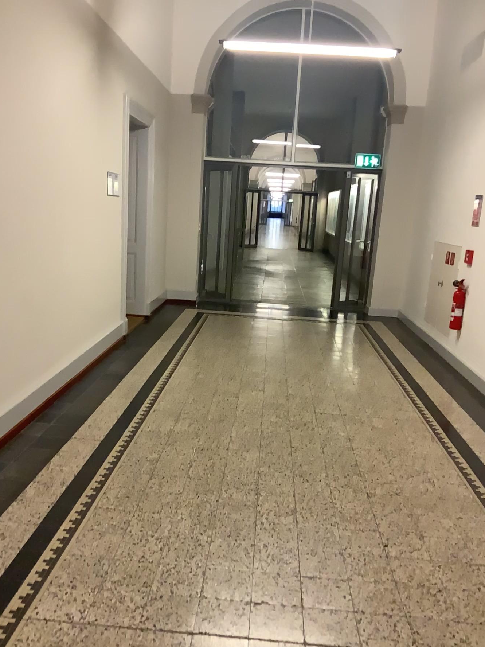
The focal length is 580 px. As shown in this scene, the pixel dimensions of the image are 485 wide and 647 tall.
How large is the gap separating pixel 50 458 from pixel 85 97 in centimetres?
294

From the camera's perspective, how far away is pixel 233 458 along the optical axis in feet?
11.6

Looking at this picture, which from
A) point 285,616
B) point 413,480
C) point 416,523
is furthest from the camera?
point 413,480

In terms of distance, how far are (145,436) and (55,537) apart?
1.21 metres

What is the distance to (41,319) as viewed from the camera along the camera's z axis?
3993 millimetres

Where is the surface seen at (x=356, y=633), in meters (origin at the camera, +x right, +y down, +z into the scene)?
(0.42, 1.13, 2.13)

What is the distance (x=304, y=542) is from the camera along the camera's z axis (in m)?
2.70

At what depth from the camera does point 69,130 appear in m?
4.33

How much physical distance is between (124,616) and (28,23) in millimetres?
3315

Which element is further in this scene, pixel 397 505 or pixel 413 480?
pixel 413 480

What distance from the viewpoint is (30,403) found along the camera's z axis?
3.88 m

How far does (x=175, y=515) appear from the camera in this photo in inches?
112

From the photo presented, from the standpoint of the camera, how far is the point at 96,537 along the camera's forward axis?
2629 mm

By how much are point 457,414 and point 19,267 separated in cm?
334

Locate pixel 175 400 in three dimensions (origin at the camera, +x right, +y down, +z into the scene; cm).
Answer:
(-51, 59, 446)

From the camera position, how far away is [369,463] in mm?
3583

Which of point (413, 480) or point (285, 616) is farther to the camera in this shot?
point (413, 480)

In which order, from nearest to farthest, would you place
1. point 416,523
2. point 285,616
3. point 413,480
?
point 285,616, point 416,523, point 413,480

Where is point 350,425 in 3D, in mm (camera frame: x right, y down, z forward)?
(780, 737, 4203)

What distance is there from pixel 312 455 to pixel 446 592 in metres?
1.34

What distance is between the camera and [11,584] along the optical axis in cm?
227

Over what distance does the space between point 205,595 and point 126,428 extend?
5.73ft
